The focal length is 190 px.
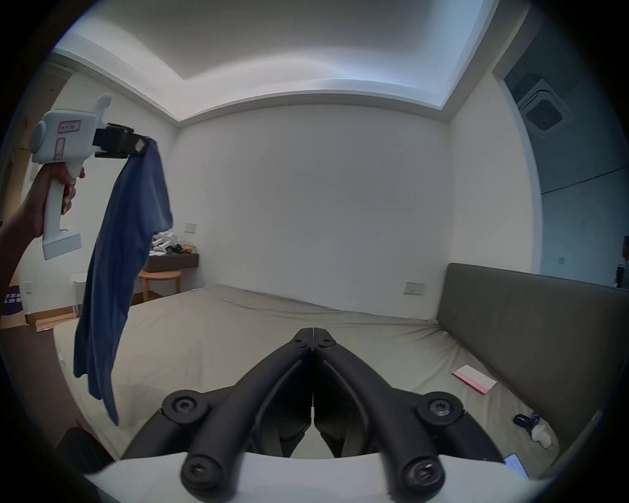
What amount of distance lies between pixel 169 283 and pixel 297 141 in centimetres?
187.8

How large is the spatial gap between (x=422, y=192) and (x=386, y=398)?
162.9 cm

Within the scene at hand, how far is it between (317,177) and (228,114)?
1.412 metres

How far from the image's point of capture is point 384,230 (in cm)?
138.0

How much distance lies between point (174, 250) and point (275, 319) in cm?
119.3

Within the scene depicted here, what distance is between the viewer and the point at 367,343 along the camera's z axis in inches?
36.05

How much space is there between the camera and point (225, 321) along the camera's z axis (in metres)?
0.934

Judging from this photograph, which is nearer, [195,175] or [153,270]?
[153,270]

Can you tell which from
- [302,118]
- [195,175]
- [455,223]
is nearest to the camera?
[455,223]

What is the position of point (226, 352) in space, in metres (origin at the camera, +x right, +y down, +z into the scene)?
(-0.374, 0.428, 0.654)

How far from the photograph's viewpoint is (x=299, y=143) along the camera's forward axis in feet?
4.833

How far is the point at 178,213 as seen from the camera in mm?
1698

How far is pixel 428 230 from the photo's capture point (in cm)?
131.9

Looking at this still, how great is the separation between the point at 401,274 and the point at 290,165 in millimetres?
1298

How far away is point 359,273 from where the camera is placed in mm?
1417

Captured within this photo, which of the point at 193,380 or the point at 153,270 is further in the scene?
the point at 153,270

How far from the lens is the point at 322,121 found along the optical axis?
143.7 centimetres

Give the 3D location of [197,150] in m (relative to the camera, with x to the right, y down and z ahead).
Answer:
(-1.351, -1.172, 1.654)

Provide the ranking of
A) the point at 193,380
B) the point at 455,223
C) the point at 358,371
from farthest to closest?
the point at 455,223, the point at 193,380, the point at 358,371

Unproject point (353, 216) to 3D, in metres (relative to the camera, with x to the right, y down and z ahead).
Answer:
(0.306, -0.273, 1.416)

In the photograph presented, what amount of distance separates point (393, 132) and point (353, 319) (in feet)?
5.271

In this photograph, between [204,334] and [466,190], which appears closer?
[204,334]

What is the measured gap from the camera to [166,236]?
4.493 ft
